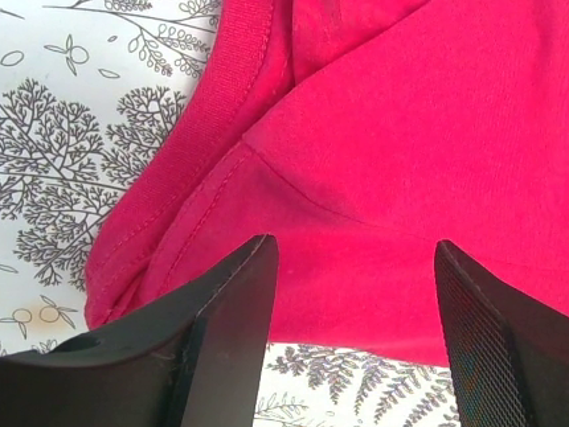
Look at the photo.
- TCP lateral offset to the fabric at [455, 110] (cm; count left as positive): -3.9
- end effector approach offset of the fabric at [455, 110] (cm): 6.6
